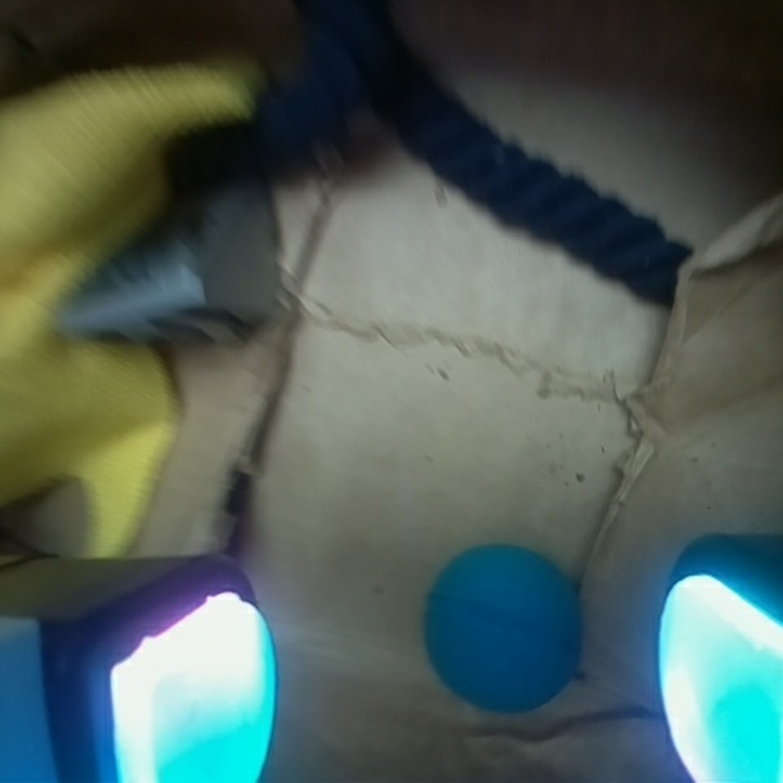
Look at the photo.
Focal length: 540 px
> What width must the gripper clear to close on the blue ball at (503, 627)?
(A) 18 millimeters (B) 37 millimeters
B
